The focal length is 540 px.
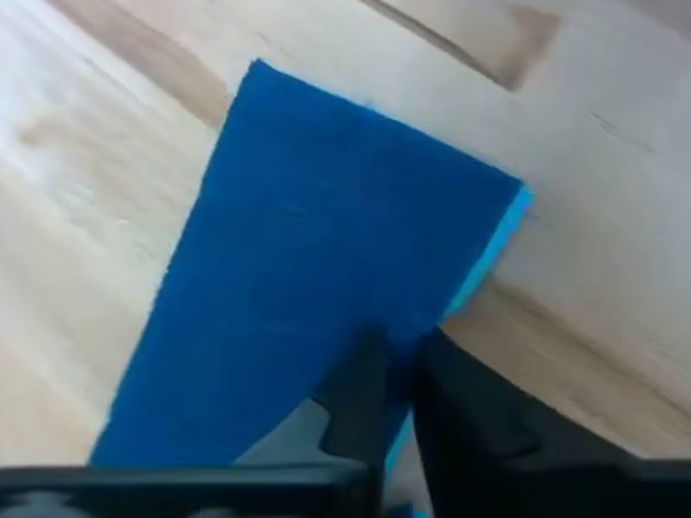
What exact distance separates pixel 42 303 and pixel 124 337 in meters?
0.029

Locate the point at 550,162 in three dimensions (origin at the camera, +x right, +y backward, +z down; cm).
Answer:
(3.8, -10.1, -1.8)

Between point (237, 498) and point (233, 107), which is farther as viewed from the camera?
point (233, 107)

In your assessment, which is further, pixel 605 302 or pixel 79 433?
pixel 79 433

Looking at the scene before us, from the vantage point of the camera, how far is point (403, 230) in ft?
0.339

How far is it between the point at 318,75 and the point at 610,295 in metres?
0.075

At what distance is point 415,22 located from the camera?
0.359ft

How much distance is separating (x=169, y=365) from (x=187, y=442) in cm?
1.8

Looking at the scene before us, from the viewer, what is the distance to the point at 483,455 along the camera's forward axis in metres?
0.066

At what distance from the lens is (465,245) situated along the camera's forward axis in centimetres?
9.9

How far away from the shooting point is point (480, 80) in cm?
10.5

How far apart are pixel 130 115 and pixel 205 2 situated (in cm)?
3.3

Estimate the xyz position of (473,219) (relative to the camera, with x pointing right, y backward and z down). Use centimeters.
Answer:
(2.4, -9.9, -0.7)

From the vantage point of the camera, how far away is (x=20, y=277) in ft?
0.497

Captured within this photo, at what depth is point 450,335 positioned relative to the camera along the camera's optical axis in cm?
10.9

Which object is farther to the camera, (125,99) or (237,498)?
(125,99)

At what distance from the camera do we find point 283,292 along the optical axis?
113 millimetres
